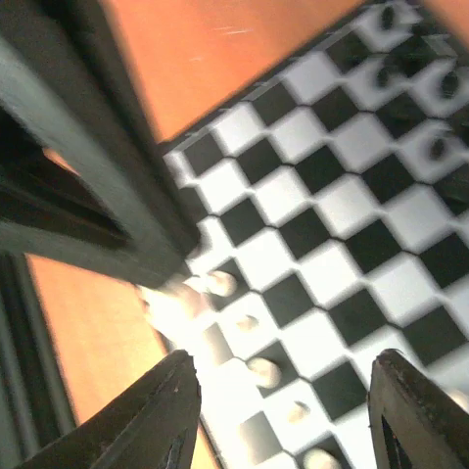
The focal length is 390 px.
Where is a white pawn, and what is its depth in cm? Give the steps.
Pixel: (266, 372)
Edges: (259, 359), (273, 387)
Apparent size = sqrt((273 - 259)^2 + (387 - 359)^2) = 31 px
True size: about 1.9 cm
Distance = focal length * true size / apparent size = 390 * 1.9 / 31 = 23.9 cm
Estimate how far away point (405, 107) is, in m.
0.25
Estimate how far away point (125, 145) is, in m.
0.09
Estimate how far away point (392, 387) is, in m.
0.08
